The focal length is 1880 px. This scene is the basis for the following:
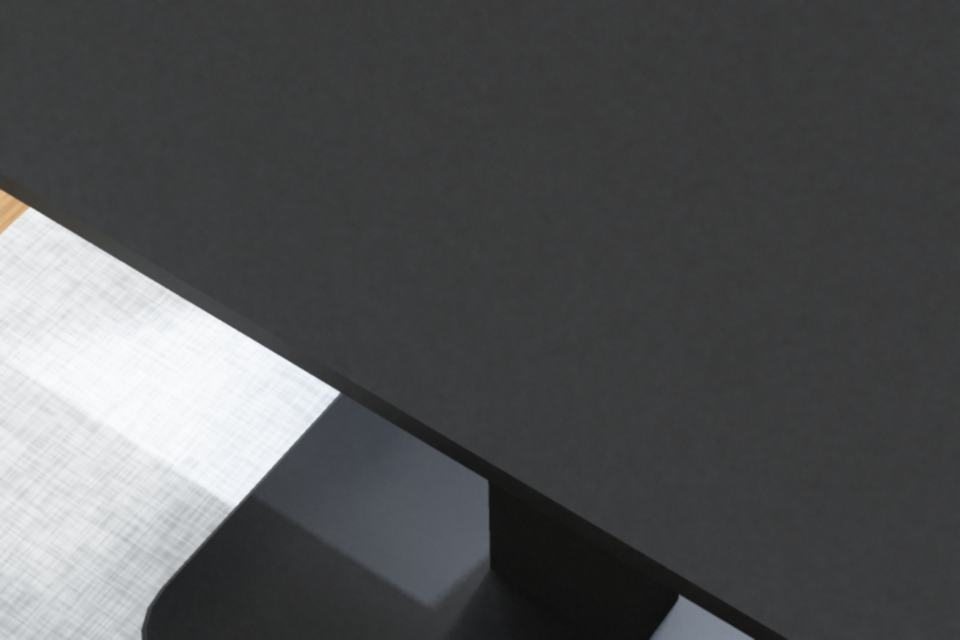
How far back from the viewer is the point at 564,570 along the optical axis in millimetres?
567

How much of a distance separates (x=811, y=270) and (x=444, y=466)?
26.1 centimetres

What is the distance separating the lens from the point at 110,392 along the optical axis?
65.5cm

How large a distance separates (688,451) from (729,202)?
0.094 metres

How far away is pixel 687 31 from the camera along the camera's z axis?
35.5cm

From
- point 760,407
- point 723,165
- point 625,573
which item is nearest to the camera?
point 723,165

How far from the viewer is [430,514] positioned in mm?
612

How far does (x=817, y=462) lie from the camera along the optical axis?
427 mm

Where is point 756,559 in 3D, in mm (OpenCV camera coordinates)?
(70, 60, 473)

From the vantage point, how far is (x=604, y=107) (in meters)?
0.386

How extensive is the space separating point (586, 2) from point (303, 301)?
18.5 centimetres

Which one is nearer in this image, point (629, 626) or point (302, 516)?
point (629, 626)

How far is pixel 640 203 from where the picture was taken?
15.77 inches

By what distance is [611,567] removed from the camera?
54.7 centimetres

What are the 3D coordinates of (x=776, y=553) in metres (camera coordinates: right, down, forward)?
(0.073, 0.058, 0.465)

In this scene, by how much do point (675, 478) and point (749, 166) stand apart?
122mm

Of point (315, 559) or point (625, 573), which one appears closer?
point (625, 573)

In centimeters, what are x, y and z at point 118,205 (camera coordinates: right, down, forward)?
(-10.7, -3.4, 55.8)

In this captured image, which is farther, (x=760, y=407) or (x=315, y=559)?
(x=315, y=559)

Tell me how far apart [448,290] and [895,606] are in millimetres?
134

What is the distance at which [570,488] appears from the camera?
1.665ft

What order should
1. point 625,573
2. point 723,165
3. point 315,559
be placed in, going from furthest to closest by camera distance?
point 315,559 > point 625,573 > point 723,165

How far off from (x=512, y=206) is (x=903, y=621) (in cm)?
13.8
